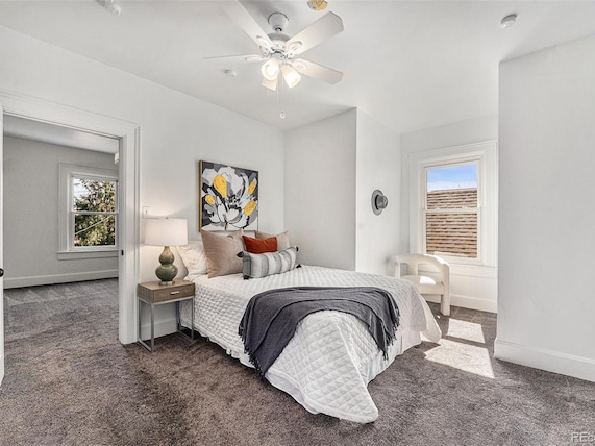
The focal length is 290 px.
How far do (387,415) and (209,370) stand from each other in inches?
54.4

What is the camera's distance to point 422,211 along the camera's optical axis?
460cm

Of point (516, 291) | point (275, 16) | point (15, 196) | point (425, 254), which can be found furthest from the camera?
point (15, 196)

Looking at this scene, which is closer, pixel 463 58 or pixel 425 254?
pixel 463 58

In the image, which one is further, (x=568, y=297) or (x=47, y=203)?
(x=47, y=203)

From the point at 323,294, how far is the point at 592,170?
2.26 m

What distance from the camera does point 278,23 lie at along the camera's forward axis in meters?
2.04

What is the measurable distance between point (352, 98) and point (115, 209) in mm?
5523

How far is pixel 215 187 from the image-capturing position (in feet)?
11.8

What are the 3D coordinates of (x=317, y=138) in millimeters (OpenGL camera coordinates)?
(287, 1200, -4107)

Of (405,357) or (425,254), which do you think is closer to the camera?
(405,357)

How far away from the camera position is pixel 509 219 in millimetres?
2512

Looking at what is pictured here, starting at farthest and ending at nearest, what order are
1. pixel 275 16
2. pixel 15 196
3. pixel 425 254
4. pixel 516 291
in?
pixel 15 196 > pixel 425 254 > pixel 516 291 > pixel 275 16

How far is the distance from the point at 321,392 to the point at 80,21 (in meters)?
3.08

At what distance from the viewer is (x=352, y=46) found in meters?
2.41

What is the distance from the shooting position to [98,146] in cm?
566

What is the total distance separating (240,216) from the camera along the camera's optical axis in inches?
153

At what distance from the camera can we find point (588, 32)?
2.15m

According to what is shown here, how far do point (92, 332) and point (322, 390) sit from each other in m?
2.76

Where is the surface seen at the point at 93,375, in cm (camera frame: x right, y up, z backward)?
(-157, -118, -229)

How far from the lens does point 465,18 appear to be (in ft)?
6.72

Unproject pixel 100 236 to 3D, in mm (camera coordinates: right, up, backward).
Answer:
(-4120, -273, -6230)

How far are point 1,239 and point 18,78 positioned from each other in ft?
4.14
